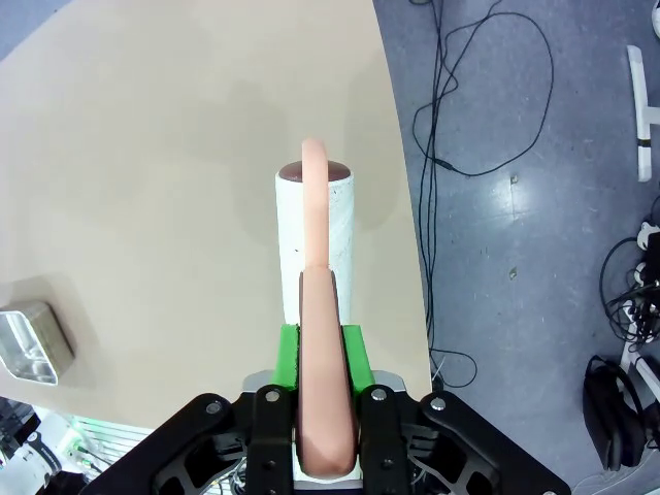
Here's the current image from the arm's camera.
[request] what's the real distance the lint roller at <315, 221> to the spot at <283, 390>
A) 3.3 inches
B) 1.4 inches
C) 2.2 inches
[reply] A)
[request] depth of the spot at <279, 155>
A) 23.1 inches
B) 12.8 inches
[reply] B)
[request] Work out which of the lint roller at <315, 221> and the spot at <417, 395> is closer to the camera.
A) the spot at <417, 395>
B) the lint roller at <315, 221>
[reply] B)
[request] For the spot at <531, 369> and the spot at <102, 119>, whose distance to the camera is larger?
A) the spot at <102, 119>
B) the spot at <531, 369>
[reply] B)
